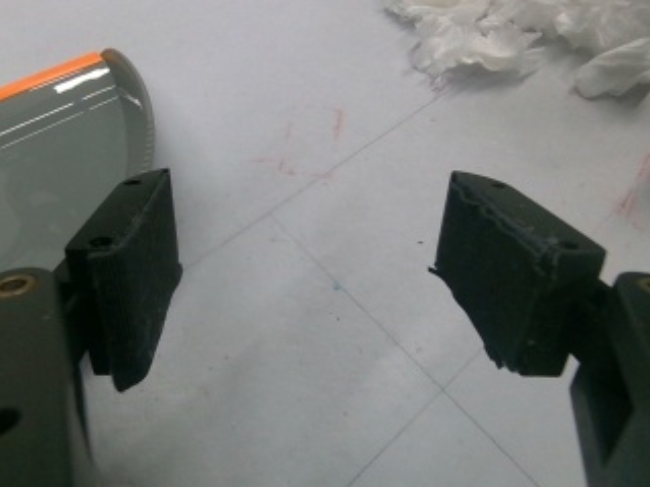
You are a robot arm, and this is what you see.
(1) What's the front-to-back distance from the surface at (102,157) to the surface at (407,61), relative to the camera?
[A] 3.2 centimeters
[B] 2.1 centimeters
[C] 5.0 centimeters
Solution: C
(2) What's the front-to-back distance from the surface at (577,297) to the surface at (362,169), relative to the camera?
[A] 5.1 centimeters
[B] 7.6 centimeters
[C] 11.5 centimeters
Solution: C
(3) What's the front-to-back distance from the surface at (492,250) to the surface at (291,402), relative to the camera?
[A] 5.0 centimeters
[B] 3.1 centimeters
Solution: A
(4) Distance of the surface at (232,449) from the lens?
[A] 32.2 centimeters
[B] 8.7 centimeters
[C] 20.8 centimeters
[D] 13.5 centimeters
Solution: D
